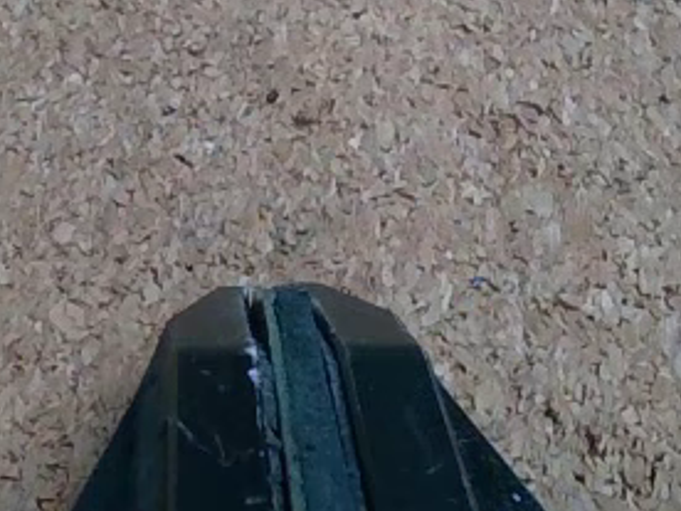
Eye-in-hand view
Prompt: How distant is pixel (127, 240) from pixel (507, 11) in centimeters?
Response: 5.6 cm

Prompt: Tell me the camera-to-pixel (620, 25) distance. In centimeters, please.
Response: 12.7 cm

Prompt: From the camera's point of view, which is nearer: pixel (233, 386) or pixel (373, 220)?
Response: Pixel (233, 386)

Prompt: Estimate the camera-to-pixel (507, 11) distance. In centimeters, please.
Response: 12.7 cm

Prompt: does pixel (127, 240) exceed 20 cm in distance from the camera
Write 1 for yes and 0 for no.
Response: 0

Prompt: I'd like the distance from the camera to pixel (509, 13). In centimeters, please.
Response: 12.7 cm

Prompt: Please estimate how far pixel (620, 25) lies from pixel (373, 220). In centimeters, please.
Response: 4.1 cm

